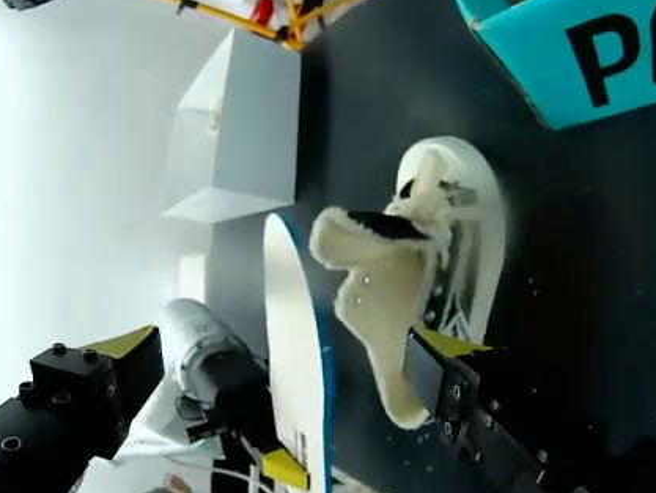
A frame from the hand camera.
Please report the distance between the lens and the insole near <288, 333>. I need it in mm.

About 208 mm

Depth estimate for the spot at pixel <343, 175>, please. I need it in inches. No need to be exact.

About 17 in

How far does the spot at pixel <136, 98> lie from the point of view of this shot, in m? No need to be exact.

About 1.38 m

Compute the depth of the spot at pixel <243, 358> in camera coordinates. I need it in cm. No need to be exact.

About 34 cm

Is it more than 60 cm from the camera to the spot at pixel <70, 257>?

Yes

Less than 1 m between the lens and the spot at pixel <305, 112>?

Yes

